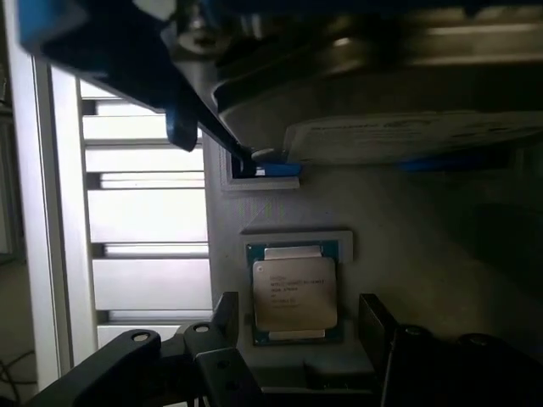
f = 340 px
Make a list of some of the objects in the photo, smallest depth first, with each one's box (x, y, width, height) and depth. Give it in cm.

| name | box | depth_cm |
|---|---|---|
| gray corner bracket | [220, 148, 79, 44] | 13.7 |
| silver computer processor | [253, 257, 85, 78] | 16.8 |

